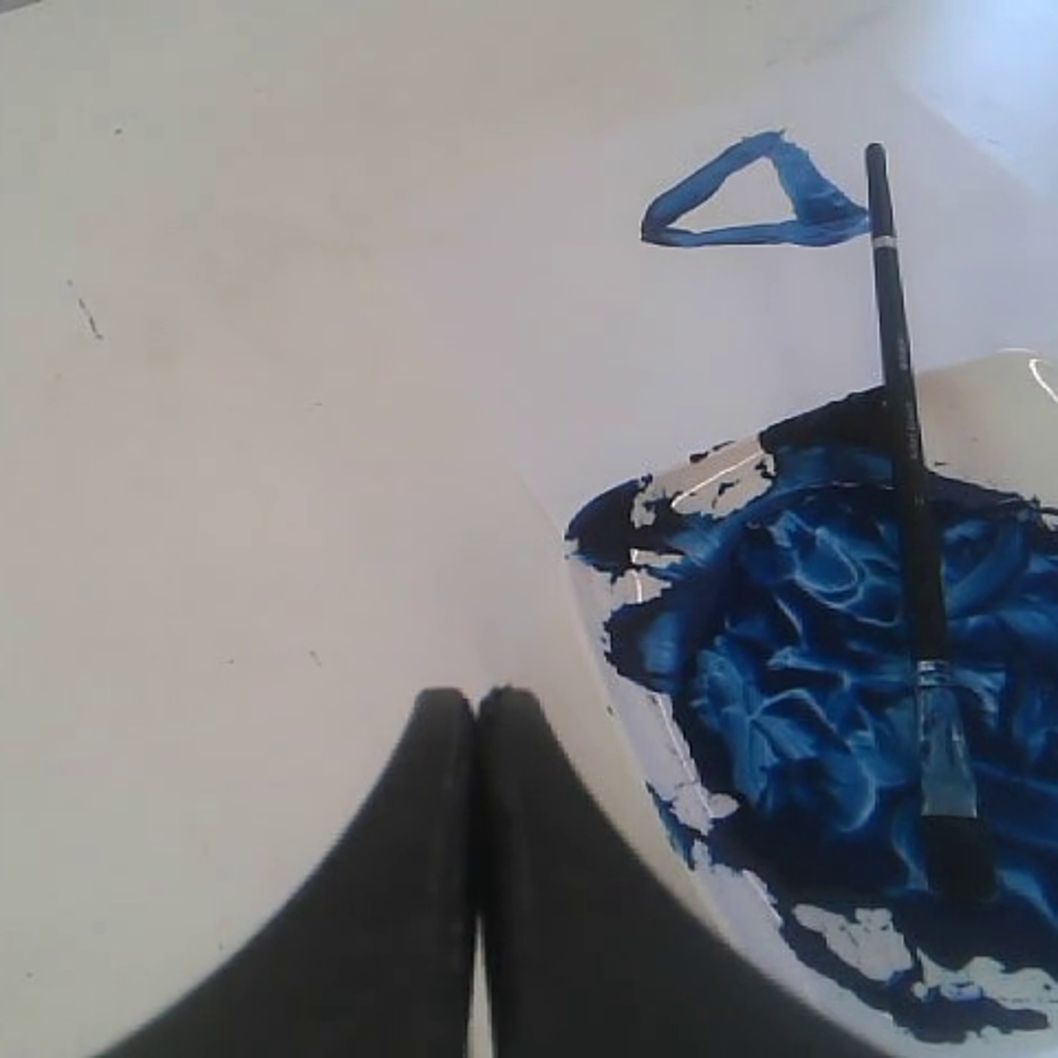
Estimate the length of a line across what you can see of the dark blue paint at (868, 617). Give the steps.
Physical size: about 22.0 cm
Endpoints: (868, 395), (868, 1003)
Size in pixels = 1003 - 395 = 608 px
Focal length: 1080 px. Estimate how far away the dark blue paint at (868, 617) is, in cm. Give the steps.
Distance = focal length * physical size / size in pixels = 1080 * 22.0 / 608 = 39.1 cm
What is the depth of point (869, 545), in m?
0.406
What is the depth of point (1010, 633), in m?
0.385
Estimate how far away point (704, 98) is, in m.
0.582
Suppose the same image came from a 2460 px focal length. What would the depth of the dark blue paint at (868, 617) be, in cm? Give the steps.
Distance = focal length * physical size / size in pixels = 2460 * 22.0 / 608 = 89.0 cm
